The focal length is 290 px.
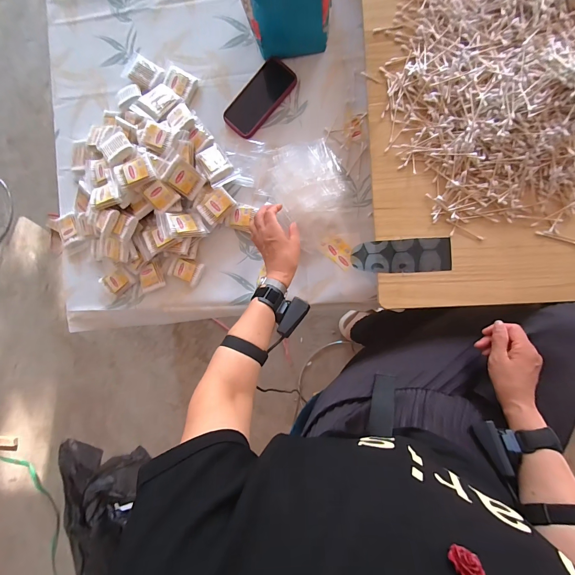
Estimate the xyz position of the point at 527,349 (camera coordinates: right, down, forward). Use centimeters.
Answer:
(37.3, 9.6, 45.5)

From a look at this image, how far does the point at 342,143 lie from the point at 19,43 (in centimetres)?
167.0

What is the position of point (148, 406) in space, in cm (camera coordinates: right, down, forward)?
(-58.3, 50.1, 122.8)

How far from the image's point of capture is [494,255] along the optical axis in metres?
0.524

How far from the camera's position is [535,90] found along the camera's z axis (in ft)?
1.566

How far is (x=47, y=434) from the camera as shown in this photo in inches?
50.73

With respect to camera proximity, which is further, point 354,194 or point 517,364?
point 354,194

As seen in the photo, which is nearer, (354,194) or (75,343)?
(354,194)

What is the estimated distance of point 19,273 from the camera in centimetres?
133.3

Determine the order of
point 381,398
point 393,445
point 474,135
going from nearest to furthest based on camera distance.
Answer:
point 393,445
point 381,398
point 474,135

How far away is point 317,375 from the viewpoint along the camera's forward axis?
1090 millimetres

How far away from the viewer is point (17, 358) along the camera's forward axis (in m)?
1.284

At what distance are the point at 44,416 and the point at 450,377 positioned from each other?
63.22 inches

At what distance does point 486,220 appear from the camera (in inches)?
20.54

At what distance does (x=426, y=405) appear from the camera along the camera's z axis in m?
0.449

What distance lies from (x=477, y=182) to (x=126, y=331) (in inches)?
50.90

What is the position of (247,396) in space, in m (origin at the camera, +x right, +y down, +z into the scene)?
(-0.058, 0.160, 0.430)

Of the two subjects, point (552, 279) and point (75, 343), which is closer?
point (552, 279)

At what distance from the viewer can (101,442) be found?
1.248 metres

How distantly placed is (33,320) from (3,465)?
67.7 cm

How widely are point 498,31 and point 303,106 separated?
1.186 ft

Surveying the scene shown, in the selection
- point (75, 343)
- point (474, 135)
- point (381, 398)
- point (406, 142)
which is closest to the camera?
point (381, 398)
